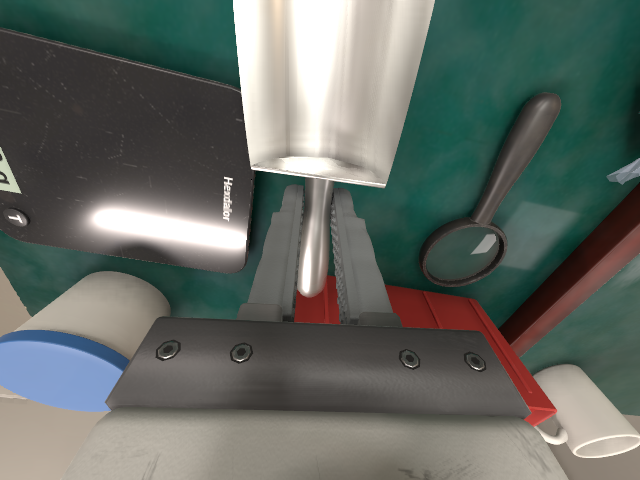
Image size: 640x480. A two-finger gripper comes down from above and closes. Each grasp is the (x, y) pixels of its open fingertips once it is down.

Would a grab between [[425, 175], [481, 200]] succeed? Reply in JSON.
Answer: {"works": false, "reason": "finger_hits_object"}

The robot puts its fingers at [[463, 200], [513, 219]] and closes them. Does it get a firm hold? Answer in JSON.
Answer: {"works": true}

